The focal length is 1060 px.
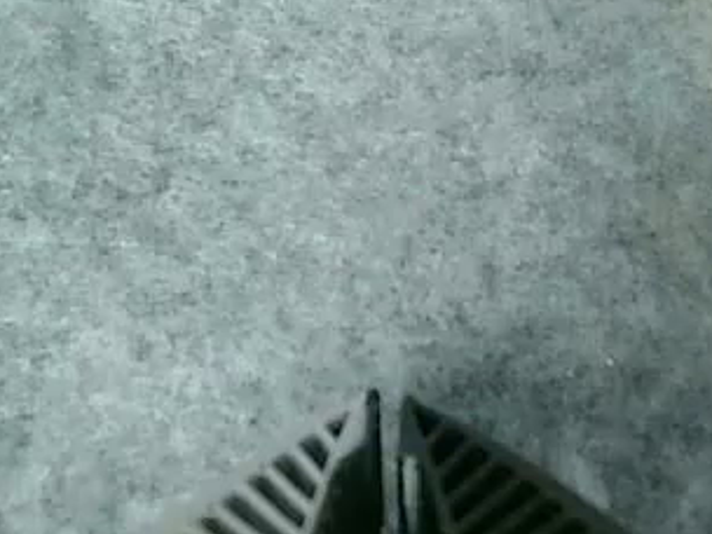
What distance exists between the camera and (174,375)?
15.5 cm

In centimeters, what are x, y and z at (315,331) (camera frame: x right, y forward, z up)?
(-0.6, 15.3, -0.9)

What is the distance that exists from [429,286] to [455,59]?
3.5 cm

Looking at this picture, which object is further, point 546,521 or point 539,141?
point 539,141

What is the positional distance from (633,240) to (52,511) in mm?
91

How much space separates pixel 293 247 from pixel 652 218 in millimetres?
53

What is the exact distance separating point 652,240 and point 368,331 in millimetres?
44

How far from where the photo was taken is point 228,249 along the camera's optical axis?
0.15 metres

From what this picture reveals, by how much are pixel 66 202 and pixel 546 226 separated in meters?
0.07

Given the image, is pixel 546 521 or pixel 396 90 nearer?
pixel 546 521

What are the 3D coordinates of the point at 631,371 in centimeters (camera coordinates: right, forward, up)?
(3.9, 15.1, -1.5)

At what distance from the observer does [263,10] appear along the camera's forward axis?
16.0cm

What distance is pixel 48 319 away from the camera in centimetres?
15.2

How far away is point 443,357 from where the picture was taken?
15.2 cm

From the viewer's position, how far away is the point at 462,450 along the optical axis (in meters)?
0.12

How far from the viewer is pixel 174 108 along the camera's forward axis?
0.16m

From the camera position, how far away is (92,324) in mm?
153

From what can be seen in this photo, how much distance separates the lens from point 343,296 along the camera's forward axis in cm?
15.4

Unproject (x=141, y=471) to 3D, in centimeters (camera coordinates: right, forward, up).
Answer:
(-3.0, 15.6, -2.9)

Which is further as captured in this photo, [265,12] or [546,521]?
[265,12]

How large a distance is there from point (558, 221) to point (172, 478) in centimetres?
6.7
